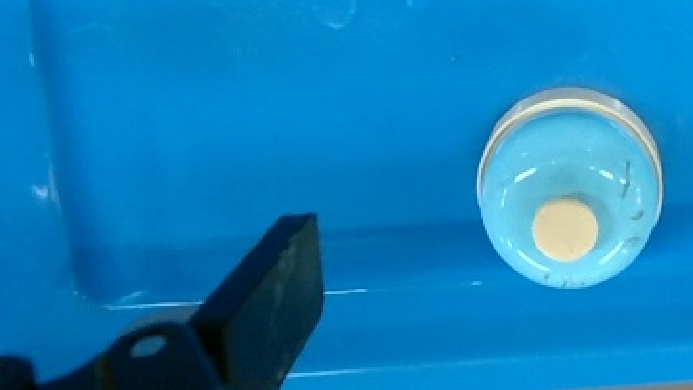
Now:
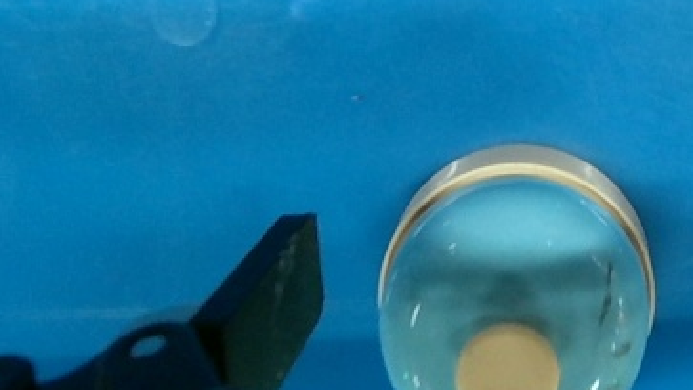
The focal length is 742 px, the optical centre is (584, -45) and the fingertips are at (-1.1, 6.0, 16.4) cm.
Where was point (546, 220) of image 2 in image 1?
[586, 135]
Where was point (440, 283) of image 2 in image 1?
[518, 177]
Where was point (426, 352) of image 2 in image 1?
[512, 219]
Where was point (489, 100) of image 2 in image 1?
[545, 57]
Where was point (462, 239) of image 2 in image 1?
[531, 149]
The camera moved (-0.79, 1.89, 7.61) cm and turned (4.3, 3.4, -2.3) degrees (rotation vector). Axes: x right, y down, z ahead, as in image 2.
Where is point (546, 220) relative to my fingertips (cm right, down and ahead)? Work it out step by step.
Match in image 1: (586, 135)
Lens distortion: small, but there's too little parallax to triangulate reliably
Depth by eye ≈ 15.4 cm
Right of the camera = (x − centre x) × depth ÷ focal length = (546 − 584) × 15.4 ÷ 742 = -0.8 cm
Down from the camera = (y − centre y) × depth ÷ focal length = (220 − (-45)) × 15.4 ÷ 742 = 5.5 cm
Offset = (right, down, depth) − fingertips = (-0.8, 5.5, 15.4) − (-1.1, 6.0, 16.4) = (0.3, -0.5, -1.0) cm
Would the fingertips close on that exact spot? yes
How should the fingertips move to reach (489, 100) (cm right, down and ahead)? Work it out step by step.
Match in image 1: (545, 57)
Lens distortion: small, but there's too little parallax to triangulate reliably
Depth by eye ≈ 17.8 cm
Right of the camera = (x − centre x) × depth ÷ focal length = (489 − 584) × 17.8 ÷ 742 = -2.3 cm
Down from the camera = (y − centre y) × depth ÷ focal length = (100 − (-45)) × 17.8 ÷ 742 = 3.5 cm
Offset = (right, down, depth) − fingertips = (-2.3, 3.5, 17.8) − (-1.1, 6.0, 16.4) = (-1.2, -2.5, 1.4) cm
Would the fingertips close on that exact spot? no
